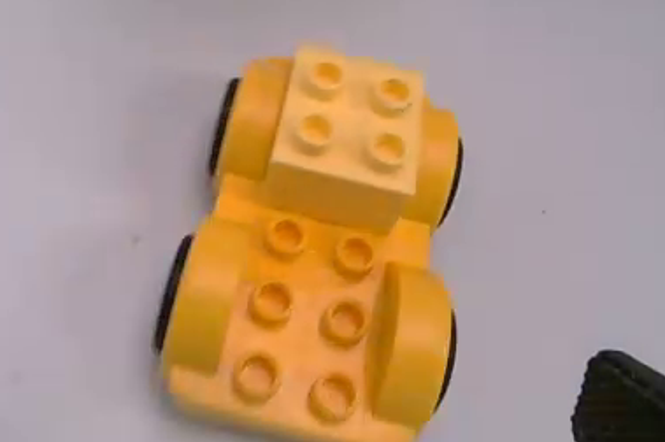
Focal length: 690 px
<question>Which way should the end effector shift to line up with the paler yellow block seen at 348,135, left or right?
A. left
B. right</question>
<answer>B</answer>
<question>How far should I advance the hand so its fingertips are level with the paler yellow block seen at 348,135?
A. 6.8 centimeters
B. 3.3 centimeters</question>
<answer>A</answer>
